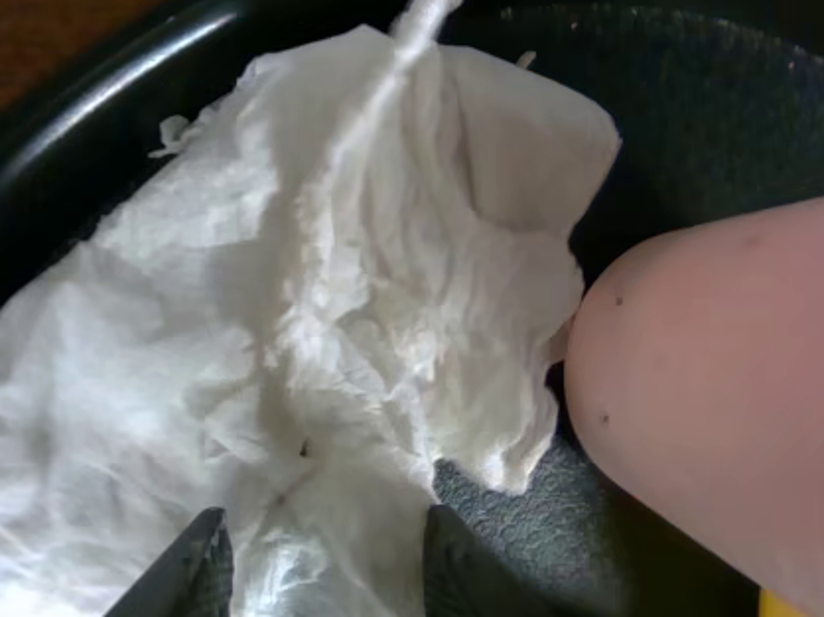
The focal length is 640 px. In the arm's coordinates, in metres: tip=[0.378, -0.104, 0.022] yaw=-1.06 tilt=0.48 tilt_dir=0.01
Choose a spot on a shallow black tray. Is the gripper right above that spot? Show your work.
Shallow black tray: pixel (757, 129)
Spot straight below the gripper: (320, 531)
Error right in the image: about 0.112 m
Error up in the image: about 0.077 m
Image right, in the arm's axes = (cos(yaw), sin(yaw)) = (cos(-1.06), sin(-1.06)) = (0.489, -0.872)
Image up, in the arm's axes = (-sin(yaw), cos(yaw)) = (0.872, 0.489)
Move = error right * image right + error up * image up = 0.112 * (0.489, -0.872) + 0.077 * (0.872, 0.489) = (0.122, -0.060) m
New position = tip + move = (0.378, -0.104) + (0.122, -0.060) = (0.500, -0.164) m
Distance to move = sqrt(0.122^2 + (-0.060)^2) = 0.136 m
Lined up (within 0.02 m)? 0.136 >= 0.02, so no
